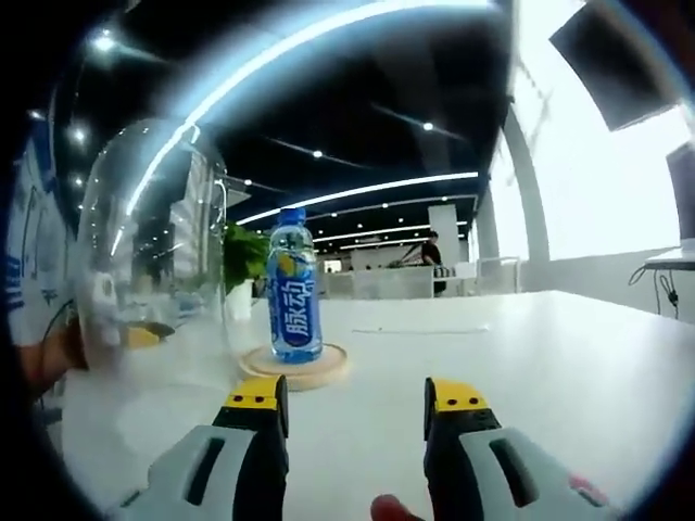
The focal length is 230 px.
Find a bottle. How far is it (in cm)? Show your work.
Position in the image: (293, 290)
Edge pixels: (268, 287), (316, 284)
Size in pixels = √((316 − 268)² + (287 − 284)²) = 48 px
Physical size ≈ 6.3 cm
Distance = focal length × physical size ÷ size in pixels = 230 × 6.3 ÷ 48 = 30.2 cm
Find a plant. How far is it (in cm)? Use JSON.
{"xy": [244, 249], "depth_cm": 60.7}
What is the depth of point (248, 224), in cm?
471.7
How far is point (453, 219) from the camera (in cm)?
488.3
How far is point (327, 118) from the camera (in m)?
2.443
